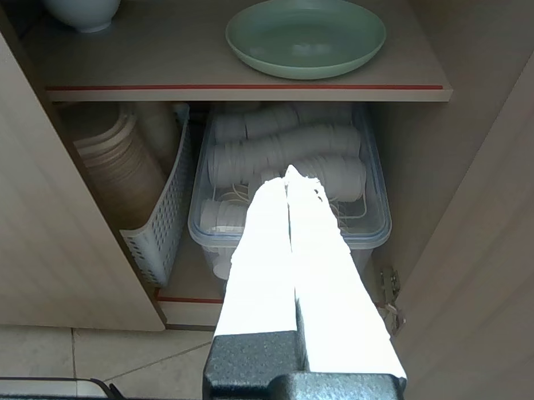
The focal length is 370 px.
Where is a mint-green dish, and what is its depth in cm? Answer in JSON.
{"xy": [306, 36], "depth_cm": 52.2}
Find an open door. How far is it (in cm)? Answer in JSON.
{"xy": [530, 229], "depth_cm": 29.6}
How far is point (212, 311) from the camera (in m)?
0.695
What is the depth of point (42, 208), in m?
0.432
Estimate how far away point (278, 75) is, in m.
0.433
